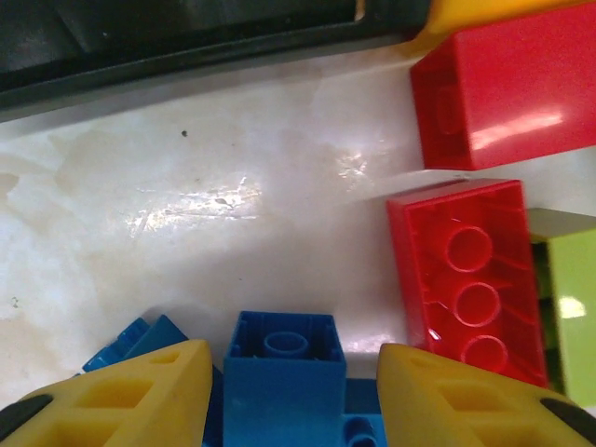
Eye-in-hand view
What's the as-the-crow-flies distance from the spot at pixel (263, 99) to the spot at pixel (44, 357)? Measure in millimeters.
116mm

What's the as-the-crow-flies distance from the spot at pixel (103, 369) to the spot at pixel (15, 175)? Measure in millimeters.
81mm

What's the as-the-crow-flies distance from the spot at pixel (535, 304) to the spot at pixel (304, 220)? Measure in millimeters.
69mm

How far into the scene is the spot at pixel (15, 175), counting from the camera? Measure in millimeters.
117mm

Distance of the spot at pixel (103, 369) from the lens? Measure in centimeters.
7.4cm

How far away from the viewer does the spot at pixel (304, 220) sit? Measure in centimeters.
11.9cm

